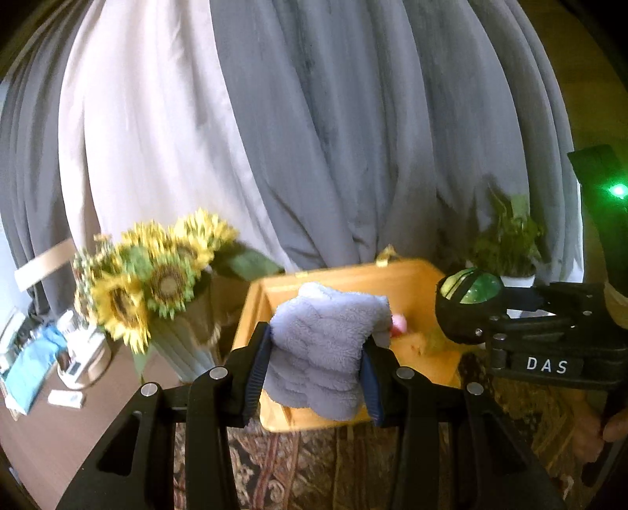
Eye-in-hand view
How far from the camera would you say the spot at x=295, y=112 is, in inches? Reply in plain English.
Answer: Seen from the camera, the spot at x=295, y=112 lies at a depth of 12.3 inches.
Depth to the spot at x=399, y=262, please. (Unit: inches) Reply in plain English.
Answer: The distance from the camera to the spot at x=399, y=262 comes out to 15.2 inches.
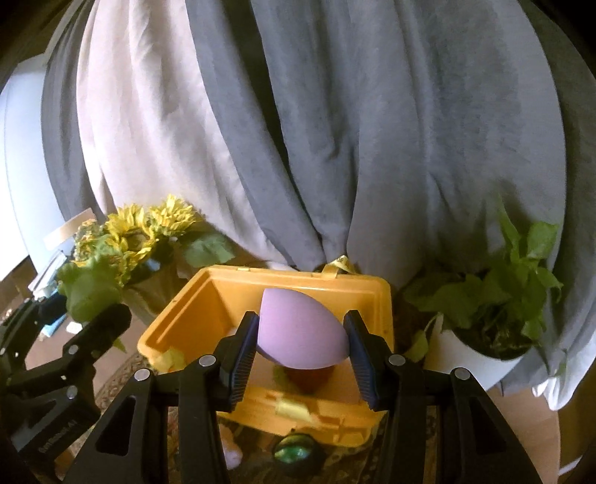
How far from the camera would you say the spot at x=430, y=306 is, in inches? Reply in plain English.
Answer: Seen from the camera, the spot at x=430, y=306 lies at a depth of 7.0 inches.
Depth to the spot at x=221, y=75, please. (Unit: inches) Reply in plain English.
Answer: The distance from the camera to the spot at x=221, y=75 comes out to 9.1 inches.
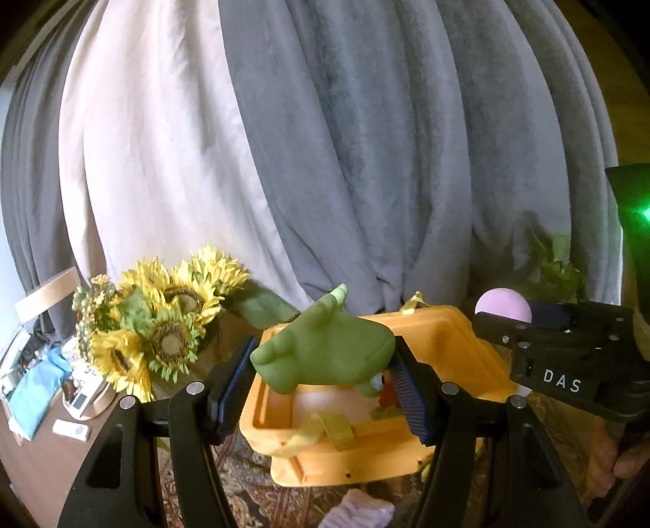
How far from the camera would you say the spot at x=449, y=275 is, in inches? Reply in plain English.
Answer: Seen from the camera, the spot at x=449, y=275 lies at a depth of 14.3 inches.
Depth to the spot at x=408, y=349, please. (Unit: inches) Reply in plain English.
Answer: The distance from the camera to the spot at x=408, y=349 comes out to 3.8 inches.
